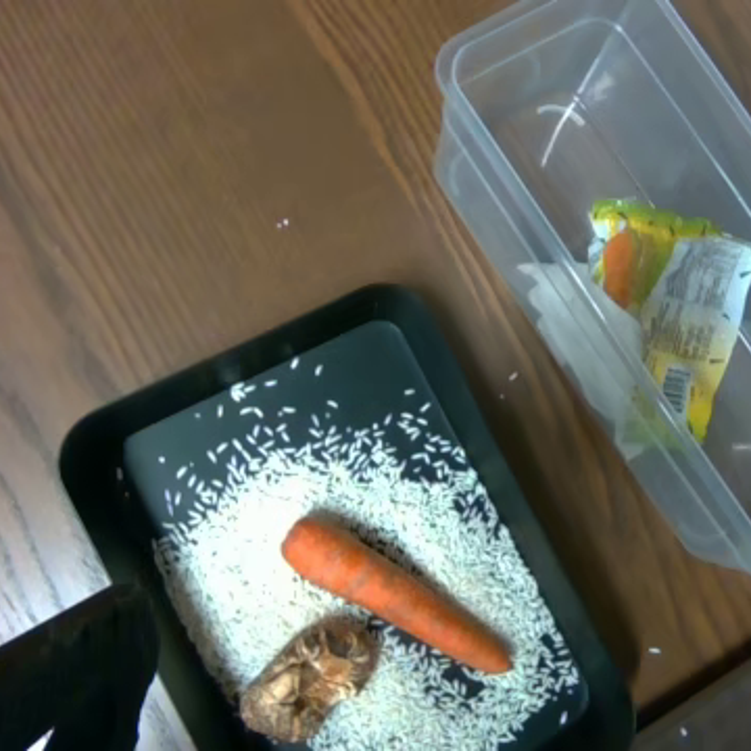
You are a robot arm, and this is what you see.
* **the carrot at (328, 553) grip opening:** 1 inch
